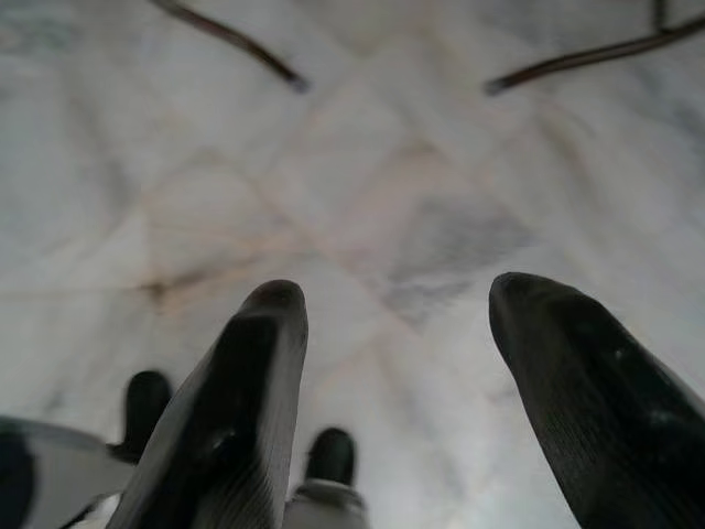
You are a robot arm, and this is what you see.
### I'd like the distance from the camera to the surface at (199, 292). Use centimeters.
The camera is 68.8 cm from the surface at (199, 292).

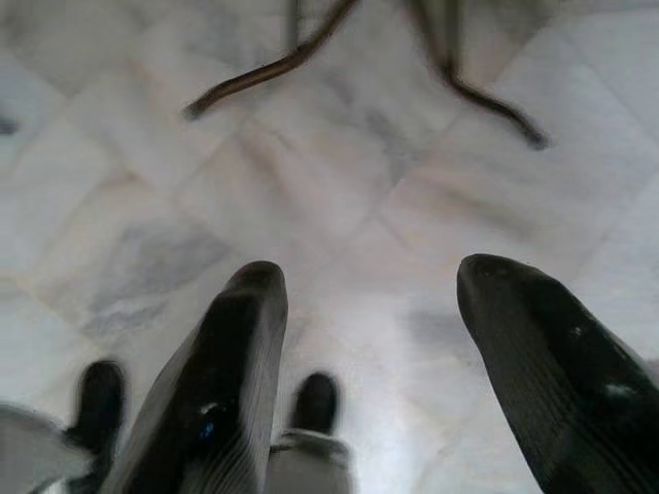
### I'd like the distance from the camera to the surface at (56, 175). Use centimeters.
The camera is 78.1 cm from the surface at (56, 175).

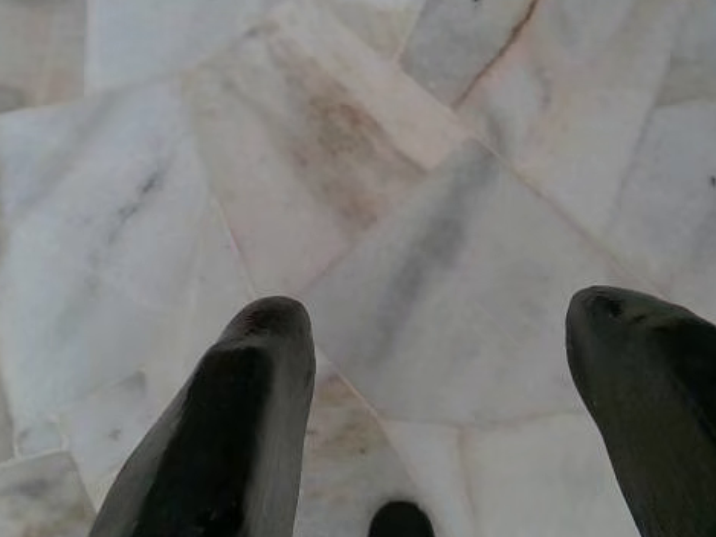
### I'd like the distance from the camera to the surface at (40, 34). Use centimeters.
The camera is 89.8 cm from the surface at (40, 34).

